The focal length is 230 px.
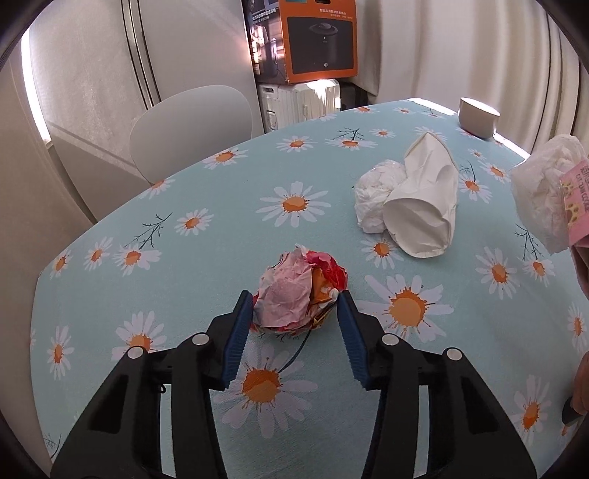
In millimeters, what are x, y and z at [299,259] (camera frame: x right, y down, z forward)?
(3, 11, 126)

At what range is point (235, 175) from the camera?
259 mm

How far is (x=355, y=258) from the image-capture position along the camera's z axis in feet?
0.543

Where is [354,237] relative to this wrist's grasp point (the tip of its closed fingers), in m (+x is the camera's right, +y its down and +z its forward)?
(0.049, -0.037, 0.048)

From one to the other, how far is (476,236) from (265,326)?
0.201 metres

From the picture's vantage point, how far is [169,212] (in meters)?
0.227

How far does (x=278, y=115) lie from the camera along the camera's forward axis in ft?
3.162

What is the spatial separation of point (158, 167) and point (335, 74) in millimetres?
852

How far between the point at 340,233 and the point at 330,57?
995mm

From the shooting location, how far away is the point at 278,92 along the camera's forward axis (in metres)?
0.852

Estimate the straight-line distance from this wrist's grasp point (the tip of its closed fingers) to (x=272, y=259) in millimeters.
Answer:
49

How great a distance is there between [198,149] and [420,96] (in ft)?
3.038

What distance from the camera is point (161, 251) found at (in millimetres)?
189

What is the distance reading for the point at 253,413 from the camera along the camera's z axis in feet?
0.327

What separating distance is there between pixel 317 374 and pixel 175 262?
5.71 inches

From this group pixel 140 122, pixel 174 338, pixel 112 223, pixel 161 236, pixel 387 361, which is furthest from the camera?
pixel 140 122

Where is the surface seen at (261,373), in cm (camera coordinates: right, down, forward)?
(-2.0, 7.9, 11.6)

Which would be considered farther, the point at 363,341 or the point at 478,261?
the point at 478,261

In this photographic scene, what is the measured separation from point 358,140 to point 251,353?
299 mm

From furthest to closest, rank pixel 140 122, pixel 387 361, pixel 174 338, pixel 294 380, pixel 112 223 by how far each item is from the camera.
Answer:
pixel 140 122 → pixel 112 223 → pixel 174 338 → pixel 294 380 → pixel 387 361

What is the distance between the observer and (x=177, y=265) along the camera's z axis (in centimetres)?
17.6

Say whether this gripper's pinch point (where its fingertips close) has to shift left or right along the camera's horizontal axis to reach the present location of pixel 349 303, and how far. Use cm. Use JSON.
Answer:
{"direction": "right", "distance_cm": 2.7}

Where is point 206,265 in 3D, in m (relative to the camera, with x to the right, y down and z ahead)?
(-0.071, 0.021, 0.174)

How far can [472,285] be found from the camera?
13.5 cm

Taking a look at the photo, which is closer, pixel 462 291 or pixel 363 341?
pixel 363 341

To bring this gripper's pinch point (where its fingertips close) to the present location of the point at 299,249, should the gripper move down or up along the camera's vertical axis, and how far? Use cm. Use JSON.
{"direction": "up", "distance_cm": 2.9}

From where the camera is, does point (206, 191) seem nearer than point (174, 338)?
No
